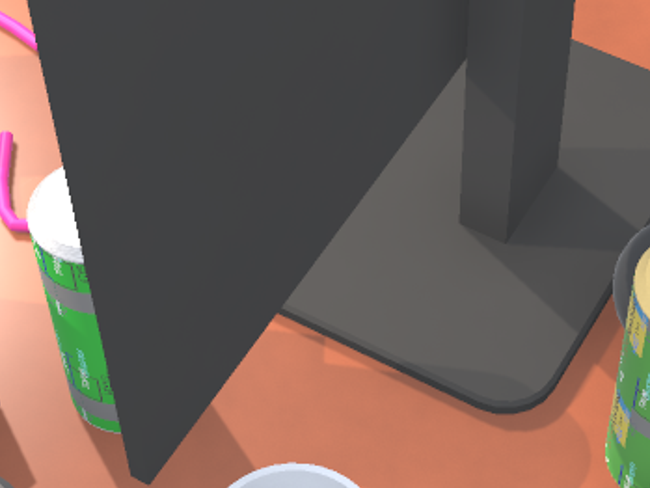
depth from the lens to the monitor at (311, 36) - 63.0 cm
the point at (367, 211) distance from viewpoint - 88.2 cm
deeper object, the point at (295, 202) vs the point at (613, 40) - the point at (613, 40)
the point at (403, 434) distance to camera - 81.8 cm
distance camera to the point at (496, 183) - 83.7 cm
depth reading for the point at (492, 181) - 83.7 cm
